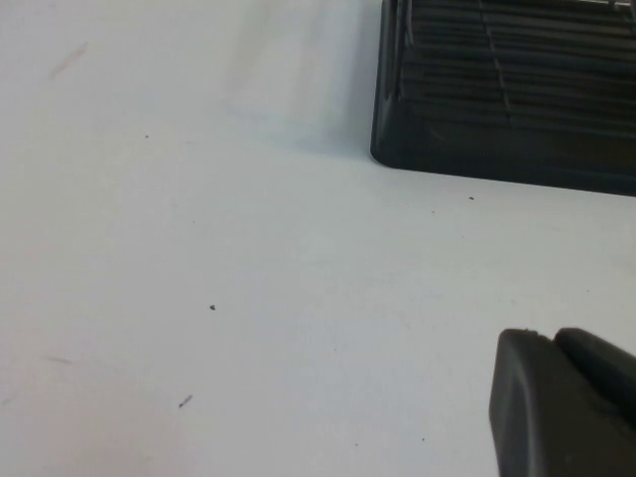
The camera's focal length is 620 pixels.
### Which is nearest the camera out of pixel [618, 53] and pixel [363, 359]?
Pixel [363, 359] is nearer.

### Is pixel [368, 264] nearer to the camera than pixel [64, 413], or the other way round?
Should be pixel [64, 413].

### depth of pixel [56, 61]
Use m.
I'd estimate 0.484 m.

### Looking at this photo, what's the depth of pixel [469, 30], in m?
Pixel [469, 30] sits about 0.479 m away.

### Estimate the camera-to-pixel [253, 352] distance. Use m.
0.295 m.

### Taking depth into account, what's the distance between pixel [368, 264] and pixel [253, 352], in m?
~0.082 m

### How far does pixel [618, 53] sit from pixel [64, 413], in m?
They're about 0.430 m apart.

